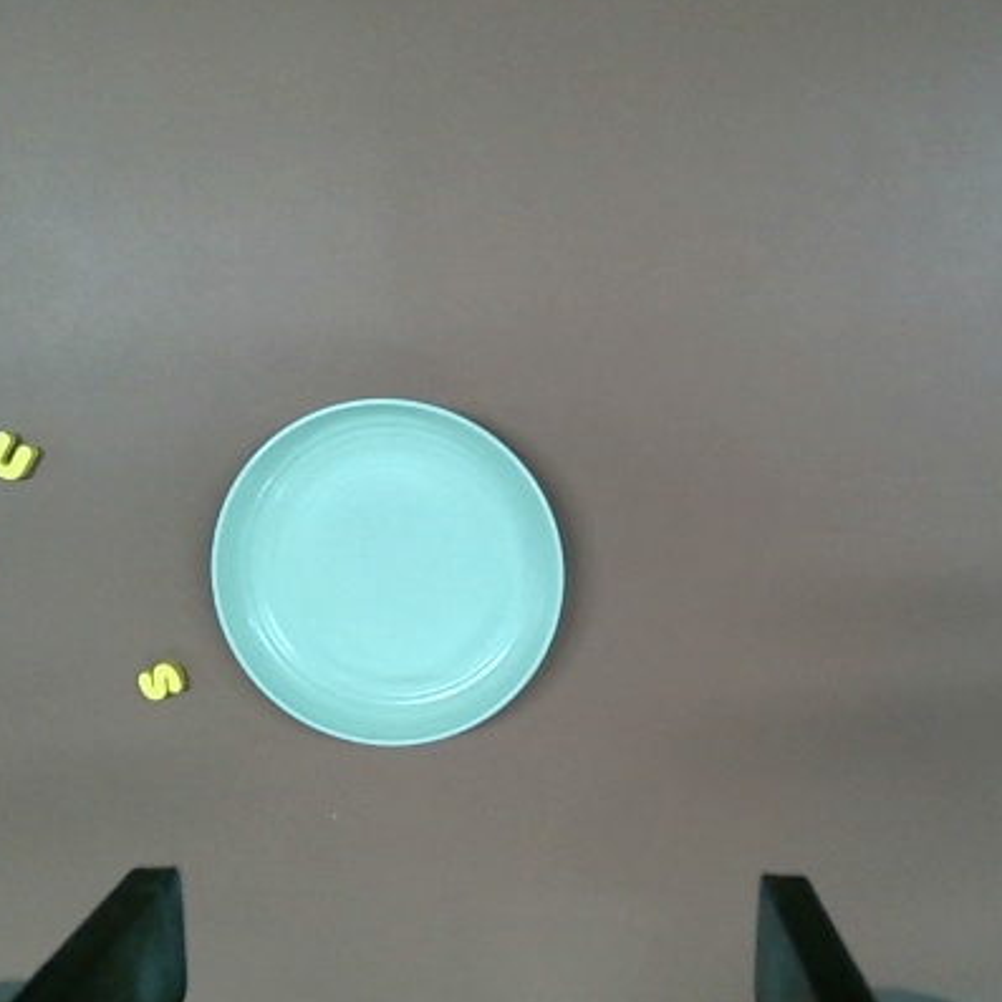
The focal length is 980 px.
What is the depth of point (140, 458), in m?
0.564
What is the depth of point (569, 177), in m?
0.537
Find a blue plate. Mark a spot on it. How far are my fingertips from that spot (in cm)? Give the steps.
Where the fingertips would meet: at (479, 897), depth ≈ 16.4 cm
Blue plate: at (389, 569), depth ≈ 56.8 cm
Forward = object depth − fingertip depth = 56.8 − 16.4 = 40.4 cm
Right of the fingertips ≈ -7.8 cm
Down from the fingertips ≈ -4.4 cm
Distance = √(forward² + right² + down²) = √(40.4² + (-7.8)² + (-4.4)²) = 41.4 cm
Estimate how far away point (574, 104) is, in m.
0.531
